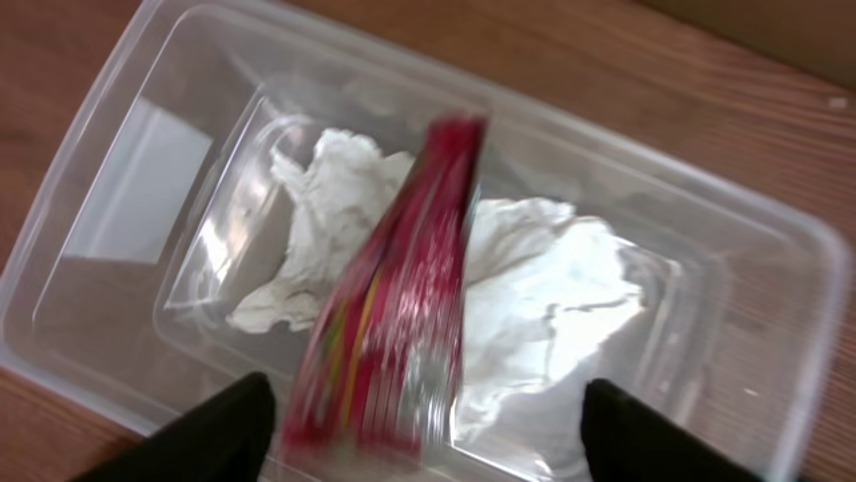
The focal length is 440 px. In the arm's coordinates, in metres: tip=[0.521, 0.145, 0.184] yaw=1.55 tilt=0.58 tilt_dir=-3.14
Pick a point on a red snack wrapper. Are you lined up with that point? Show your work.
Red snack wrapper: pixel (400, 295)
Spot straight below the gripper: (432, 331)
Error right in the image ≈ -0.011 m
Error up in the image ≈ 0.022 m
Image right, in the arm's axes = (cos(yaw), sin(yaw)) = (cos(1.55), sin(1.55)) = (0.021, 1.000)
Image up, in the arm's axes = (-sin(yaw), cos(yaw)) = (-1.000, 0.021)
Move = error right × image right + error up × image up = -0.011 × (0.021, 1.000) + 0.022 × (-1.000, 0.021) = (-0.022, -0.011) m
Target = tip + move = (0.521, 0.145) + (-0.022, -0.011) = (0.499, 0.134) m
Length of the move = √((-0.022)² + (-0.011)²) = 0.025 m
Lined up (within 0.02 m)? 0.025 ≥ 0.02, so no
